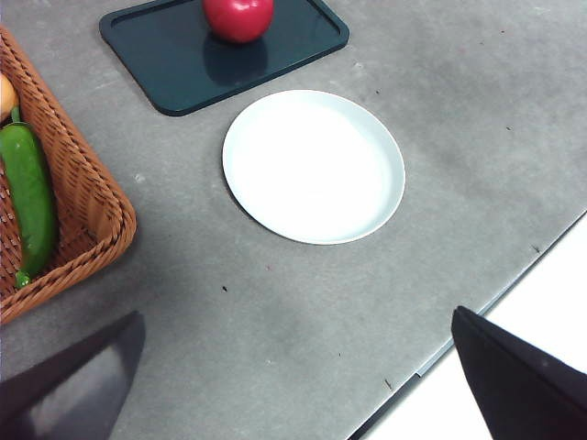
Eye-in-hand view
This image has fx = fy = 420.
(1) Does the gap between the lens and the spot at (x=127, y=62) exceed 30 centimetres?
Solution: Yep.
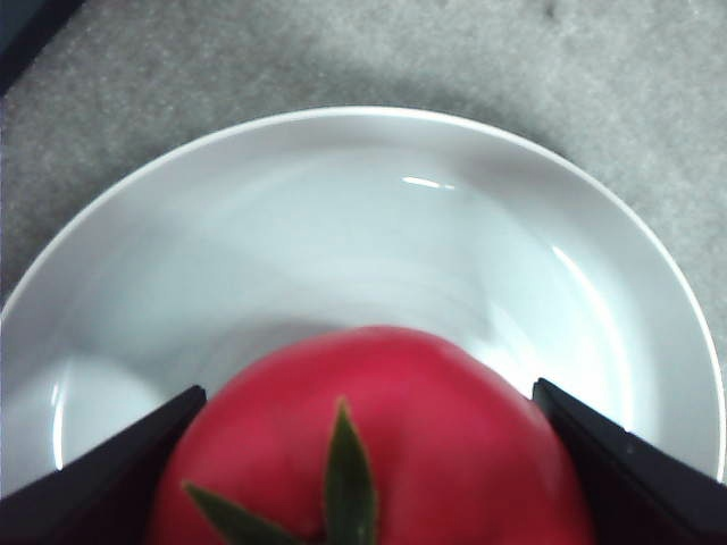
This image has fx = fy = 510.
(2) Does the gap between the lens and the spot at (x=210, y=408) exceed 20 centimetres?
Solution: Nope.
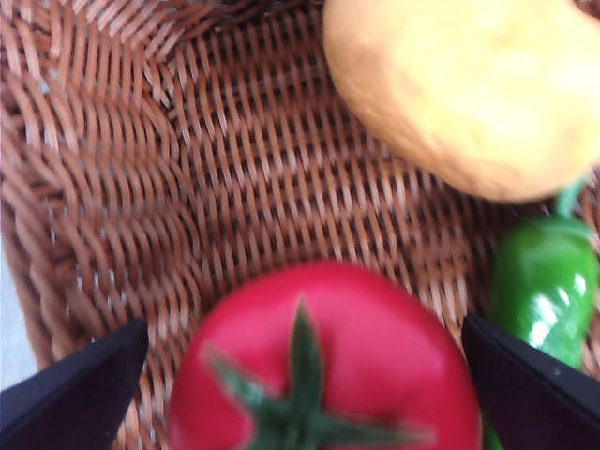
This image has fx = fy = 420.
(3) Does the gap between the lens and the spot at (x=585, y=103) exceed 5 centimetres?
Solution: Yep.
